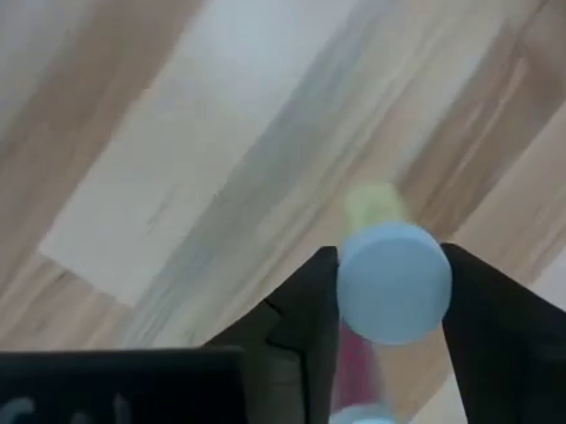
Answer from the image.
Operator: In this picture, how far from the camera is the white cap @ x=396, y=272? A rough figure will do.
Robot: Its depth is about 4 inches.
